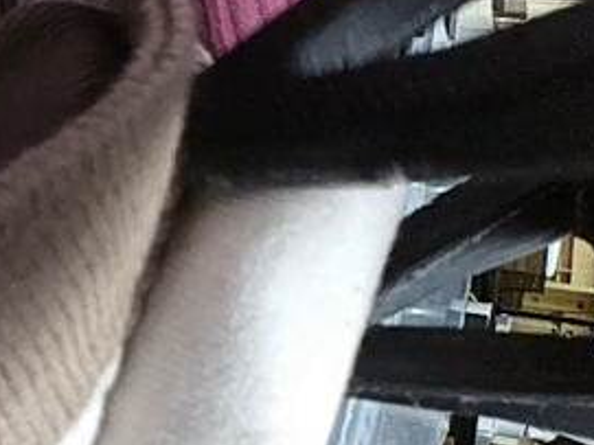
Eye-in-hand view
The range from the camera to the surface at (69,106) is 7.2 cm.
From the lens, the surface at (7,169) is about 6.3 cm away.
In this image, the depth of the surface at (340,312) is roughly 8.7 cm.
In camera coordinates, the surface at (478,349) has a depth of 10.3 cm.
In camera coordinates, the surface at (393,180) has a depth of 7.4 cm.
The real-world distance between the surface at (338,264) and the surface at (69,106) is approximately 3.5 cm.
